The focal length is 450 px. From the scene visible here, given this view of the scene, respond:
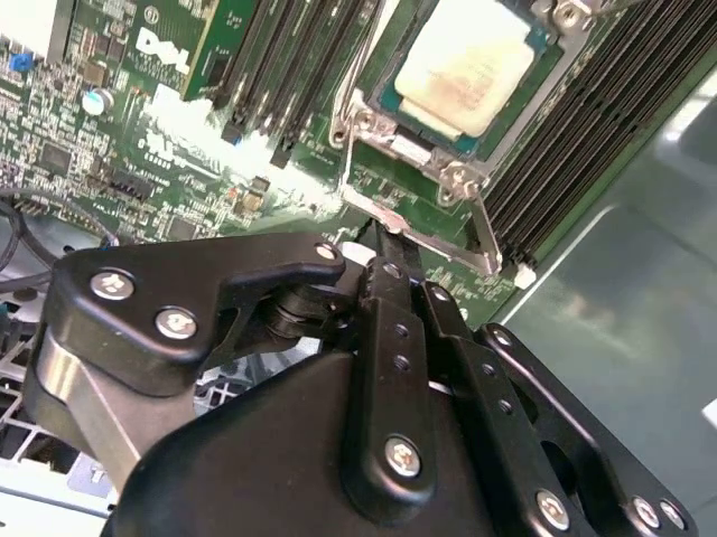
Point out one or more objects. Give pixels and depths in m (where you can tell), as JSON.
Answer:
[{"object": "thin metal locking lever", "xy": [445, 247]}, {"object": "silvery cpu cover", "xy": [463, 69], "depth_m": 0.168}]

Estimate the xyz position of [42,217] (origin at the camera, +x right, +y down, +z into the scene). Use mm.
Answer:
(-152, -24, 213)

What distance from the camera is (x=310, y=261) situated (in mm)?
107

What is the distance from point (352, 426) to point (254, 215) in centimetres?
15.3

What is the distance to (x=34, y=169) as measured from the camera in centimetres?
19.0

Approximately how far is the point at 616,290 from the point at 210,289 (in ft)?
0.543

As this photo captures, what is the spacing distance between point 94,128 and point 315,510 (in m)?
0.185

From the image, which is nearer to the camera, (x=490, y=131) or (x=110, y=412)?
(x=110, y=412)

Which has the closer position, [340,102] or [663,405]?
[663,405]

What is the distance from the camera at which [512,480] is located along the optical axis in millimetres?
67

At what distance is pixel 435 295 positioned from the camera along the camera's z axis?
131 millimetres

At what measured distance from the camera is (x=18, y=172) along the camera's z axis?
0.190m

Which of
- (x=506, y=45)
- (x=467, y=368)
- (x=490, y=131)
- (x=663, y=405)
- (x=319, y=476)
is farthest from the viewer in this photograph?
(x=490, y=131)

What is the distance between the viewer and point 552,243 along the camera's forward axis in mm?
216

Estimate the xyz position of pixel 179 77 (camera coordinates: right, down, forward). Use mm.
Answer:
(-69, -74, 173)

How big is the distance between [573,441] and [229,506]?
76 mm

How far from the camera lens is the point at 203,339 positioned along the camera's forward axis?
7.0 centimetres

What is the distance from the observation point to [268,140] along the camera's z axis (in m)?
0.176
